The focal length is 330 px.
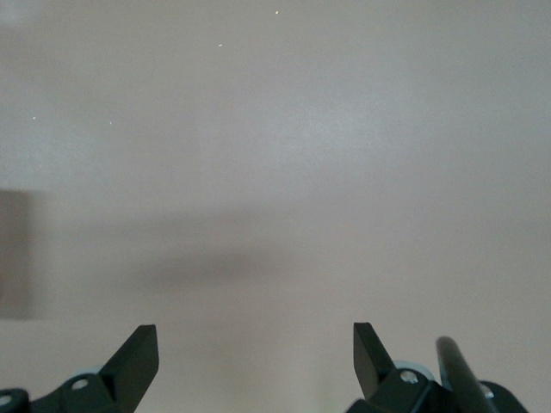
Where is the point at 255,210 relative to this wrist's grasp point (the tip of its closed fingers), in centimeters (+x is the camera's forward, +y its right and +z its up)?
(44.9, -3.0, 5.5)

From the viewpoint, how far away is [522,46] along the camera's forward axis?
58.1 centimetres

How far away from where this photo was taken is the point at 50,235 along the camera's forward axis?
0.62m

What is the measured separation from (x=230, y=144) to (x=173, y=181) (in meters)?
0.12

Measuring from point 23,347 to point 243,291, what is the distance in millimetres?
444

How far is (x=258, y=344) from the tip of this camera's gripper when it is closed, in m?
0.52

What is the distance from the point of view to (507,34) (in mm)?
578

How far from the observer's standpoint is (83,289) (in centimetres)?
63.0

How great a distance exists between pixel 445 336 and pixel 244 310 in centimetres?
39.2

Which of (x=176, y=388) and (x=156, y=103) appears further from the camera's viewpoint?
(x=176, y=388)

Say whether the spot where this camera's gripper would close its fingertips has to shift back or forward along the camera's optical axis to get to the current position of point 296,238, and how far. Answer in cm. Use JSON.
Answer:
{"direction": "forward", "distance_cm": 45.5}

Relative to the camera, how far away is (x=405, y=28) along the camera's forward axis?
57.8 centimetres

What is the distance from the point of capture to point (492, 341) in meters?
0.64

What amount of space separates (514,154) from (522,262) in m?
0.21

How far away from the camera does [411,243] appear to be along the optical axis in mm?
621

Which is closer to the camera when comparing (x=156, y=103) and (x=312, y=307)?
(x=156, y=103)

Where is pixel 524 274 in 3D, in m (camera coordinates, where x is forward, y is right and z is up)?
(0.628, 0.470, -0.126)

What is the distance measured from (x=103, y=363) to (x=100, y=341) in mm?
46

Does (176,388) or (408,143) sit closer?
(408,143)

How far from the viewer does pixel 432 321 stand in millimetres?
638

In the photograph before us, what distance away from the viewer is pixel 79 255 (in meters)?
0.62

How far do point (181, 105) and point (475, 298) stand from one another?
25.94 inches

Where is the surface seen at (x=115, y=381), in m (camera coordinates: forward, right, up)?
(0.113, -0.056, -0.060)

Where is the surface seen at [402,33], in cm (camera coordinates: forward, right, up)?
(57.9, 21.9, 30.7)

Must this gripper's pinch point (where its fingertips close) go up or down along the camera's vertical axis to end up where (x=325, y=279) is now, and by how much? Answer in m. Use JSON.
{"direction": "down", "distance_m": 0.075}
